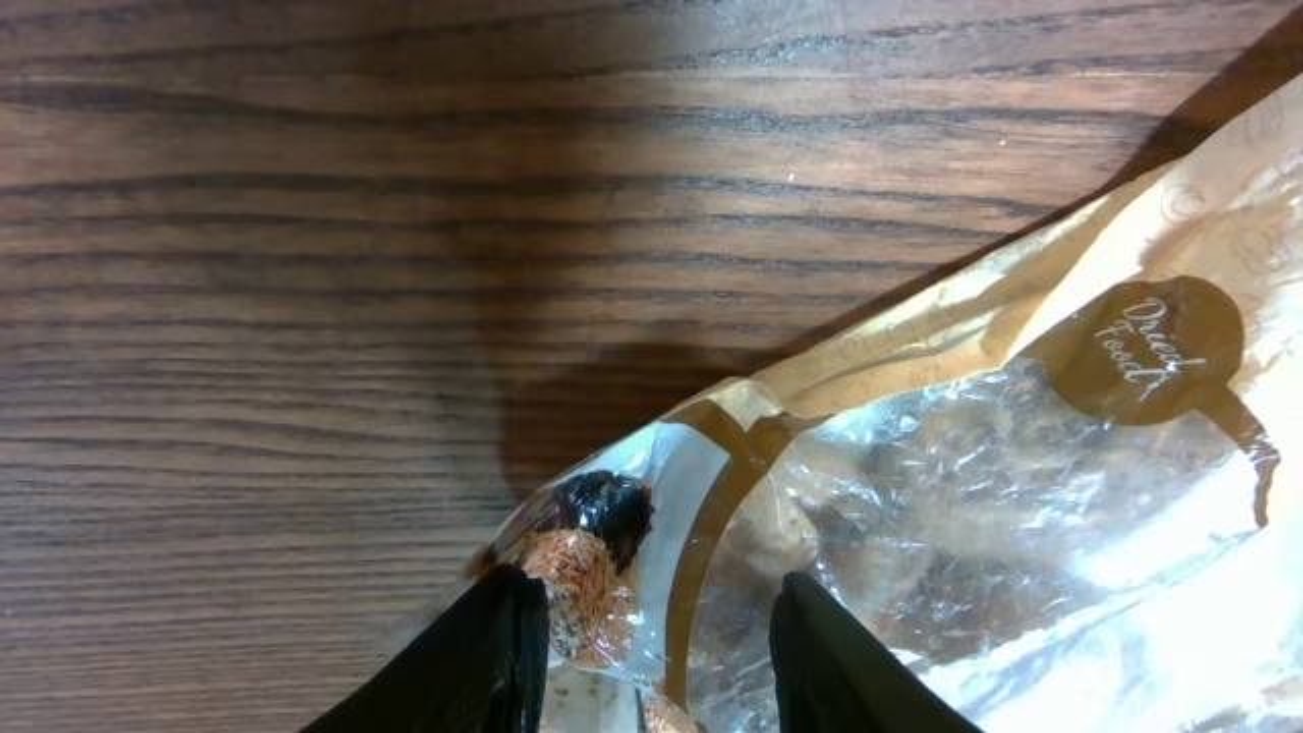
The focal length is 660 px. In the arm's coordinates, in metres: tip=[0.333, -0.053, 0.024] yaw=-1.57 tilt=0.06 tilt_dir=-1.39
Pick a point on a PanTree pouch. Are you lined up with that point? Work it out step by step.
PanTree pouch: pixel (1010, 461)
Going straight down, the gripper lands at: (647, 586)
Gap right in the image ≈ 0.058 m
Gap up in the image ≈ 0.014 m
Image right, in the arm's axes = (cos(yaw), sin(yaw)) = (cos(-1.57), sin(-1.57)) = (0.001, -1.000)
Image up, in the arm's axes = (-sin(yaw), cos(yaw)) = (1.000, 0.001)
Move = gap right · image right + gap up · image up = 0.058 · (0.001, -1.000) + 0.014 · (1.000, 0.001) = (0.014, -0.058) m
Target = tip + move = (0.333, -0.053) + (0.014, -0.058) = (0.347, -0.111) m
Distance to move = √(0.014² + (-0.058)²) = 0.060 m
Lined up (within 0.02 m)? 0.060 ≥ 0.02, so no
